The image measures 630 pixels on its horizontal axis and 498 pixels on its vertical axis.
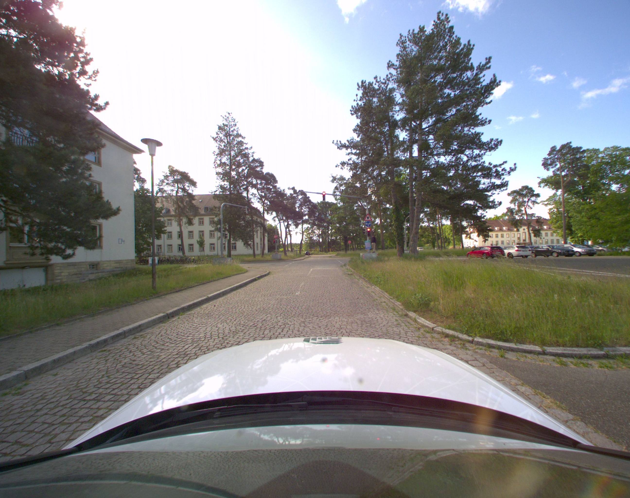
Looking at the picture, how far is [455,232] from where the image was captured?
3146 inches

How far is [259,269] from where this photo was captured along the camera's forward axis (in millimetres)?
21190

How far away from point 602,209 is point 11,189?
4433 centimetres

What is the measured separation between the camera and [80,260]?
60.2ft

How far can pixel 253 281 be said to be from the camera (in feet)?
43.0

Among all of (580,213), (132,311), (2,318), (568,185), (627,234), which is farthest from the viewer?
(580,213)

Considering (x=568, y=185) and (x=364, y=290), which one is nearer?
(x=364, y=290)

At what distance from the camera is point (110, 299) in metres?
6.96

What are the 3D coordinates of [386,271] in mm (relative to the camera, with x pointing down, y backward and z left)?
(1042, -10392, -2969)

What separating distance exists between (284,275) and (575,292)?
12.8 m

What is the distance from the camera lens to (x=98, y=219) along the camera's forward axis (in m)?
9.61

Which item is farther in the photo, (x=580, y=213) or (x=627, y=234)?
(x=580, y=213)

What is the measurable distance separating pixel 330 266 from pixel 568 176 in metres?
61.9

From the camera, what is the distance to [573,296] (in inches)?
198

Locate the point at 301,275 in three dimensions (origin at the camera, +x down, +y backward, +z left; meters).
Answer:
(1.67, -14.15, 1.07)

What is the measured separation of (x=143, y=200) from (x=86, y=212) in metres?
32.8

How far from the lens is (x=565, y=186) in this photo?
168ft

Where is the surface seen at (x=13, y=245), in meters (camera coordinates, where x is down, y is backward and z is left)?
(-0.15, -14.50, 18.84)

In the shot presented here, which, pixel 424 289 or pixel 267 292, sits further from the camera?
pixel 267 292

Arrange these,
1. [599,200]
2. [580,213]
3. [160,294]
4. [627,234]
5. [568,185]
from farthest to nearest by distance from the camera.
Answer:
[580,213]
[568,185]
[599,200]
[627,234]
[160,294]

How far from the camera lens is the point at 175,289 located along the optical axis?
9.19m

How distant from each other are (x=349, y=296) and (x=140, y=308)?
5966 mm

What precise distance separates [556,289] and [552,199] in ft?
305
